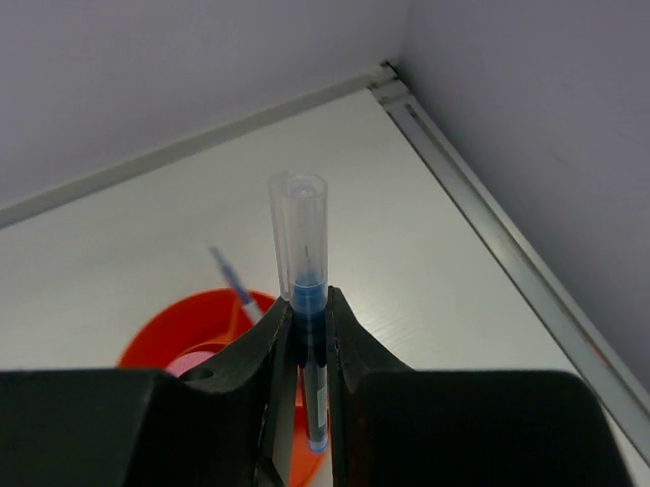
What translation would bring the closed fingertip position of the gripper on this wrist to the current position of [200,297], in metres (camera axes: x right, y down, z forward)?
(-0.085, 0.017, 0.136)

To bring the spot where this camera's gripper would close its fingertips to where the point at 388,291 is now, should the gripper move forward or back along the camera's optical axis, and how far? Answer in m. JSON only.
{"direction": "forward", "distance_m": 0.237}

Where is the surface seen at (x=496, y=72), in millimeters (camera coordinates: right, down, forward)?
(168, -173, 394)

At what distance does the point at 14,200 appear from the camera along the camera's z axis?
0.452 meters

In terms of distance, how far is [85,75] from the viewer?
0.382m

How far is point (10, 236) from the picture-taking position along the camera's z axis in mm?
417

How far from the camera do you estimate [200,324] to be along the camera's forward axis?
0.956 ft

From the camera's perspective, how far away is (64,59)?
0.362m

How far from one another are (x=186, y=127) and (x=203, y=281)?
20.7cm

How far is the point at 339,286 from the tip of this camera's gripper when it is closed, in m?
0.241

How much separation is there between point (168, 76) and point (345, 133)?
20.3 centimetres

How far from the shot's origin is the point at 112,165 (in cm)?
47.2

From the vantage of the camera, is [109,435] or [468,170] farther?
[468,170]

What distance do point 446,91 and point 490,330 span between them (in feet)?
0.939

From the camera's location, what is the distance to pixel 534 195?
411 millimetres

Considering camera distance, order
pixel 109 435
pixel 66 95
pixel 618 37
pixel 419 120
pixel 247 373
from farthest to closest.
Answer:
1. pixel 419 120
2. pixel 66 95
3. pixel 618 37
4. pixel 247 373
5. pixel 109 435

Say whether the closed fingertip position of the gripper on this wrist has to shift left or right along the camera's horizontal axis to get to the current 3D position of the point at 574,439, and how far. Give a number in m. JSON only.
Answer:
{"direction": "right", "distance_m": 0.024}

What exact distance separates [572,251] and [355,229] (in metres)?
0.215

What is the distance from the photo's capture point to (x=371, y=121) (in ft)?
1.584

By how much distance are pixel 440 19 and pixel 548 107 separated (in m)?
0.170

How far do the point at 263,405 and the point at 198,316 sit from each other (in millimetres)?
234

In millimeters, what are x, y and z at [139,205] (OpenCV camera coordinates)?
(-202, -44, 432)

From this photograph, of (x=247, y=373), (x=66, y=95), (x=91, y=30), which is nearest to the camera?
(x=247, y=373)

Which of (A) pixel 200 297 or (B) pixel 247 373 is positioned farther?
(A) pixel 200 297

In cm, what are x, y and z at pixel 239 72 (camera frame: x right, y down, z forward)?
(-10.0, -19.9, 45.7)

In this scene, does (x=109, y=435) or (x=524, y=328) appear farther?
(x=524, y=328)

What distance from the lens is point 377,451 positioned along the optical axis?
1.22 inches
